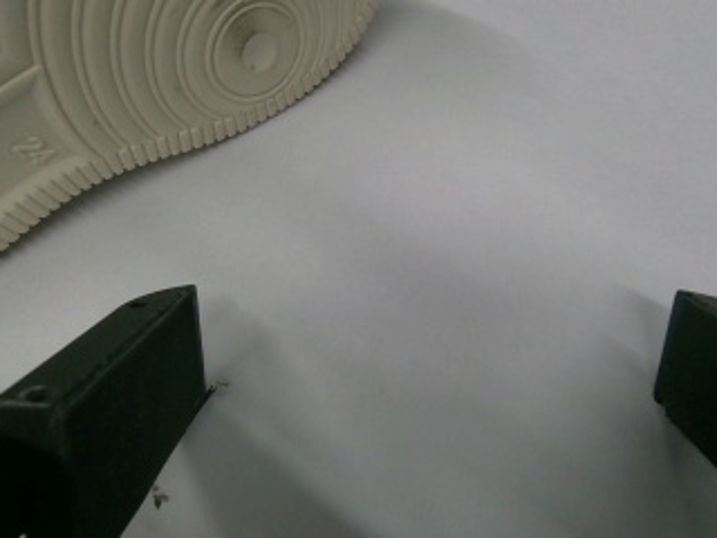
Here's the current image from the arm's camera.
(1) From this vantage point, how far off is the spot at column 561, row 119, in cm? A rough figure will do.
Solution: 13
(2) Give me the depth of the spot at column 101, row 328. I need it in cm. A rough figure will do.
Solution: 7
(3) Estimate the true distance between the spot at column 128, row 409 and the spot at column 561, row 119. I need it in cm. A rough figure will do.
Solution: 13
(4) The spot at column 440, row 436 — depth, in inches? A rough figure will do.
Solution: 4
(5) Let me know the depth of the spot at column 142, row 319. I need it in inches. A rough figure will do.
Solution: 3
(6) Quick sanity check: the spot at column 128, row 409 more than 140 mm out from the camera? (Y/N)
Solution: N
